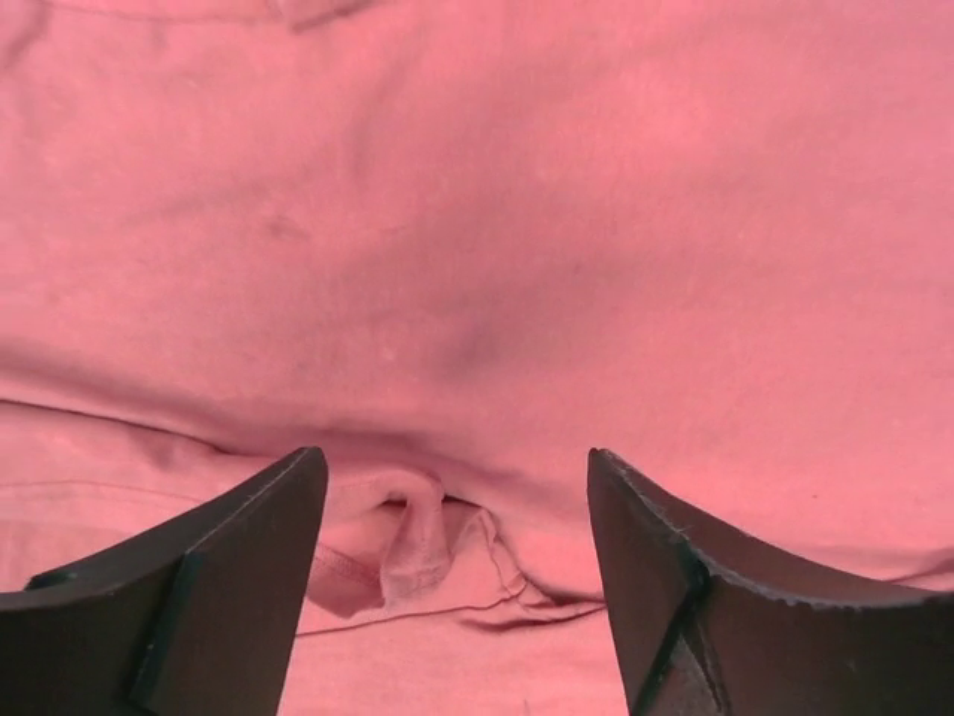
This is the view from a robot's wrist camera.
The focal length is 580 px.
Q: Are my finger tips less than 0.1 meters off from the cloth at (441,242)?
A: yes
